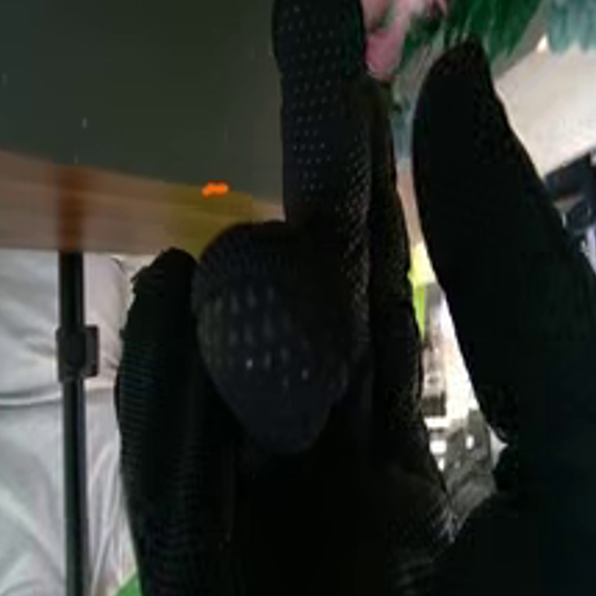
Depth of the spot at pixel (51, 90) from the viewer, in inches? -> About 7.1 inches.
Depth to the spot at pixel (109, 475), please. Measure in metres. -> About 0.571 metres.
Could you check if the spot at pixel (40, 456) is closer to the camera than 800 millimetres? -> Yes.
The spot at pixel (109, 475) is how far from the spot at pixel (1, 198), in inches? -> About 16.1 inches.
